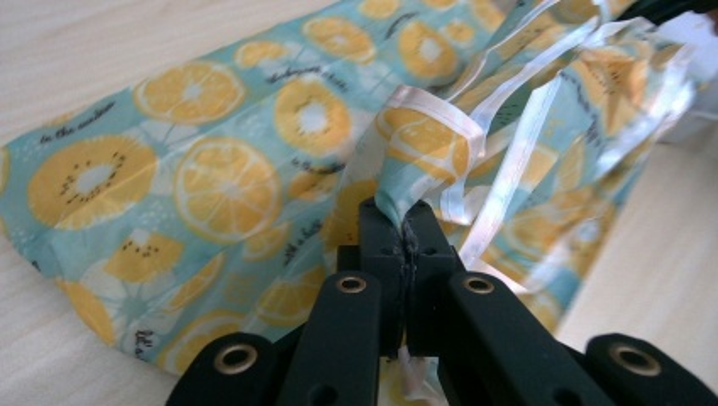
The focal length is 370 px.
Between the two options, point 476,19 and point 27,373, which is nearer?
point 27,373

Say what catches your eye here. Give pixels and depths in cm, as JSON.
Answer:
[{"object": "bag", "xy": [254, 170], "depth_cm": 19.0}]

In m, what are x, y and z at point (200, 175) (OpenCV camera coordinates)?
(-0.078, -0.014, 0.181)

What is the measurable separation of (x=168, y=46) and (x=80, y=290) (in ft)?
0.508

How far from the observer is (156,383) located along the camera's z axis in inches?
5.47

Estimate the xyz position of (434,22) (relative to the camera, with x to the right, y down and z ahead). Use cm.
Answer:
(6.1, -14.7, 29.8)

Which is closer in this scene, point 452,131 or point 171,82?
point 452,131

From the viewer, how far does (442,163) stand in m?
0.102

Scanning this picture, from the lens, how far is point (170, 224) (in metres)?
0.165

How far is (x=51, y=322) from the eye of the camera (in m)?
0.141

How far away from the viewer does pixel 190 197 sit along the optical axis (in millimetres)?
174

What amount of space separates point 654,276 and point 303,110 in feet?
0.778

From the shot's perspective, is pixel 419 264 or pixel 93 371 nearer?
pixel 419 264

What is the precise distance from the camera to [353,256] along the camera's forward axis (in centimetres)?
9.1

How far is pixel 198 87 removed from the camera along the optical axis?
0.211m

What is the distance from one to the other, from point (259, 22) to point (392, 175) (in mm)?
213

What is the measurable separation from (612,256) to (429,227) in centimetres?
19.5

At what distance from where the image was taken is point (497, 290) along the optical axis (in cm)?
7.0
